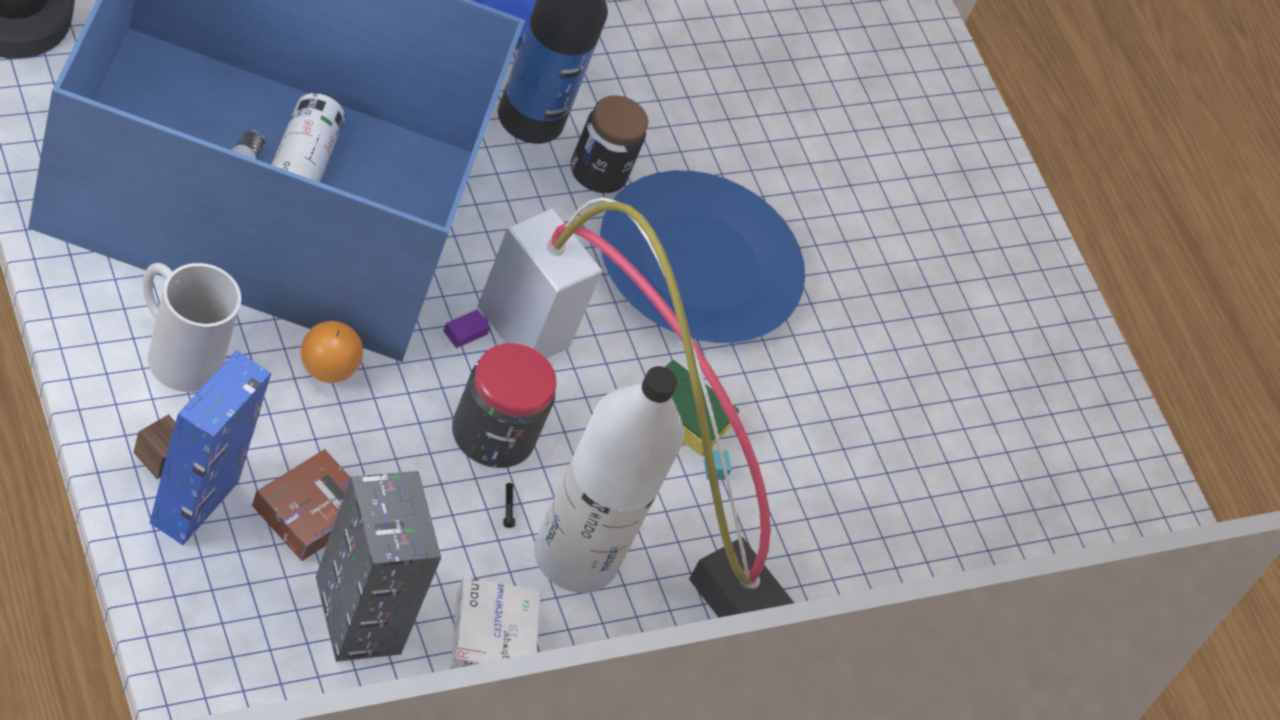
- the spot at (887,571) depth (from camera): 3.0 meters
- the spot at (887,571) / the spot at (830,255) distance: 0.4 meters
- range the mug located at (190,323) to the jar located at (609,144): 0.5 meters
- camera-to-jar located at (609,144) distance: 3.2 meters
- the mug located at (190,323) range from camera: 2.8 meters
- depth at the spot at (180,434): 2.7 meters
